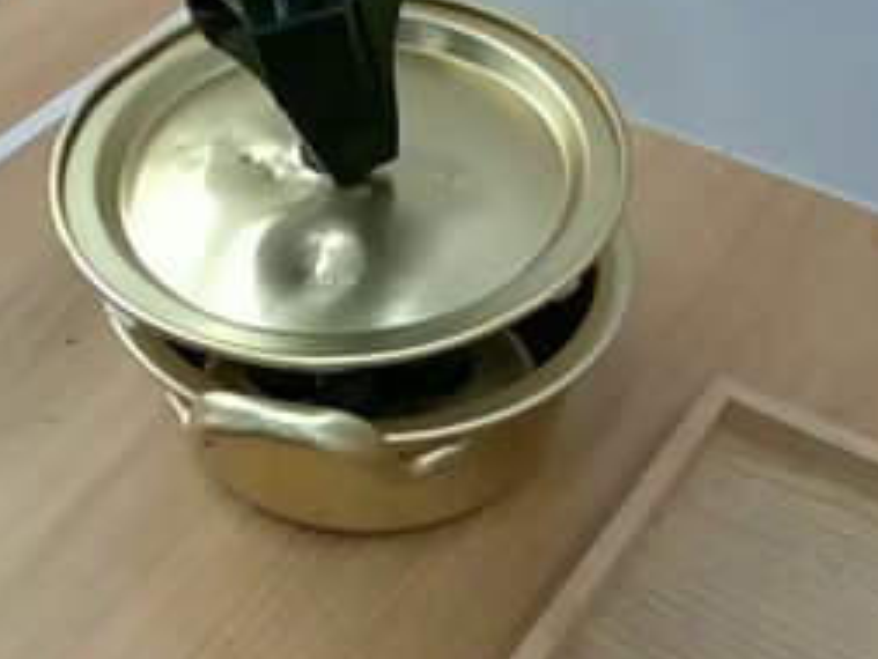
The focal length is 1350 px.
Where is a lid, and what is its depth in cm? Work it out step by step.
Position in the image: (192, 206)
Endpoints: (59, 226), (627, 150)
Size in pixels = sqrt((627 - 59)^2 + (226 - 150)^2) = 573 px
Physical size ≈ 16.7 cm
Depth = focal length * physical size / size in pixels = 1350 * 16.7 / 573 = 39.3 cm
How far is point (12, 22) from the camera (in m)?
0.634
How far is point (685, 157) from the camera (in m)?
0.574
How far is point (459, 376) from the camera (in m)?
0.384
